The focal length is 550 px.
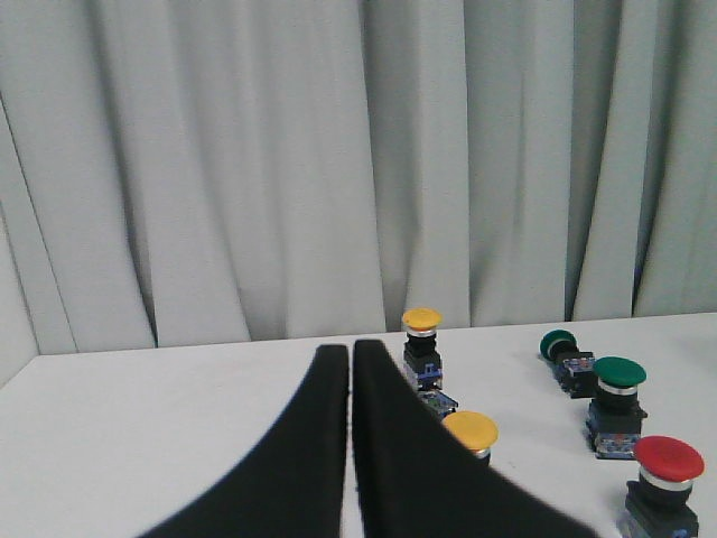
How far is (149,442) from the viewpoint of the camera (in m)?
0.506

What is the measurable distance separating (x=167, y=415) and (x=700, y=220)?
0.631 m

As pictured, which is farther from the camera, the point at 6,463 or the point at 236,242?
the point at 236,242

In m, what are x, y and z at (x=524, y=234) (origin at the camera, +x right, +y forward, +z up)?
(0.195, 0.649, 0.011)

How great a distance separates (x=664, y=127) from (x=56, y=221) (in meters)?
0.699

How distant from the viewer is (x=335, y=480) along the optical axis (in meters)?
0.077

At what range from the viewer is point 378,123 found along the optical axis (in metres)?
0.625

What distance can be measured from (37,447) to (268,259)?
299mm

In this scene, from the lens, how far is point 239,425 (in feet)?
1.716

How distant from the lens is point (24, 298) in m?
0.666

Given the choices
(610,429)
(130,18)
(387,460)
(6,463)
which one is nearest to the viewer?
(387,460)

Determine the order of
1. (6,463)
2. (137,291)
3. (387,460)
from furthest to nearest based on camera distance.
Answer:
1. (137,291)
2. (6,463)
3. (387,460)

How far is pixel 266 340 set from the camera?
710 millimetres

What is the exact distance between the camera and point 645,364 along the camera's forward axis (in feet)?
1.909

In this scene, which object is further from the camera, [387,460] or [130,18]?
[130,18]

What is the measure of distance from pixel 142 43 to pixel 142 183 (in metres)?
0.147

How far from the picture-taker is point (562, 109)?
0.603 m

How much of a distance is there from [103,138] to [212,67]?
0.475 ft

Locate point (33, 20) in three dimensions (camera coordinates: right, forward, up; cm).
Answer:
(-32.8, 55.5, 22.5)

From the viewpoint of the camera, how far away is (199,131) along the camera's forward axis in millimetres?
607

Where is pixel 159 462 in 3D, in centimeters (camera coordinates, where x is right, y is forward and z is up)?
(-17.2, 47.6, -18.7)

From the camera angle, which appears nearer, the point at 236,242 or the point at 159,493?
the point at 159,493

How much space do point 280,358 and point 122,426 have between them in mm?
180
